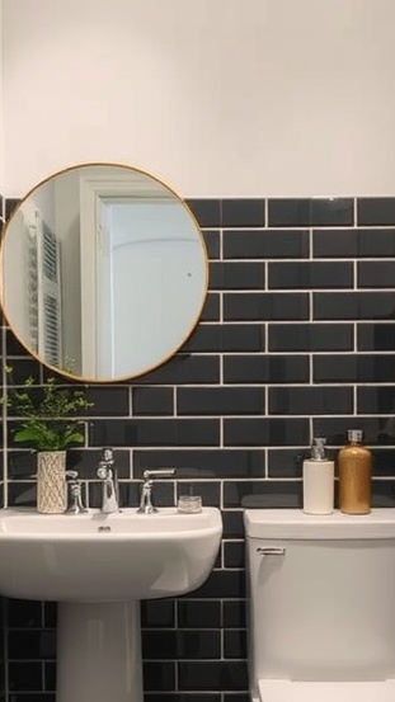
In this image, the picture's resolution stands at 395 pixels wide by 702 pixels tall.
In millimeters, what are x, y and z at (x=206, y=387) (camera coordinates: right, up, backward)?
(22, -93, -2492)

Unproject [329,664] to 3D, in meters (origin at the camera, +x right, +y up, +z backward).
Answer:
(0.30, -0.72, -2.21)

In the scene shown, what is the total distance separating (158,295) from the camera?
8.19 ft

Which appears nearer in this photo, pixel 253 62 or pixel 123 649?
pixel 123 649

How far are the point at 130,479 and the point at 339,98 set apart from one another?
108cm

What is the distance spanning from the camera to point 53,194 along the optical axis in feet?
8.29

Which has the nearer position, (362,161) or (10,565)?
(10,565)

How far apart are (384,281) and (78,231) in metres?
0.78

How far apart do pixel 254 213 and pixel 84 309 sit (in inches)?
19.1

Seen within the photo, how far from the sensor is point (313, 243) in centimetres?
252

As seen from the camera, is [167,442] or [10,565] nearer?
[10,565]

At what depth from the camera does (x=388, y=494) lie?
2477 millimetres

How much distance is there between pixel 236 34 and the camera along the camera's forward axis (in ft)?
8.41

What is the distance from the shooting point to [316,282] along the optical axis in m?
2.52

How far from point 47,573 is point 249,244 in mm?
1018

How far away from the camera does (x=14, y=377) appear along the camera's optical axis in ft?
8.21

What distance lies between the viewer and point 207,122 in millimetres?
2551

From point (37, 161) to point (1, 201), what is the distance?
133 millimetres

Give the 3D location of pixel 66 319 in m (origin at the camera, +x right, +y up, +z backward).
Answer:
(-0.33, 0.08, -2.50)

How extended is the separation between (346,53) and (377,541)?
1210 mm

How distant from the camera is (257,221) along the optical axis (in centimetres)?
253
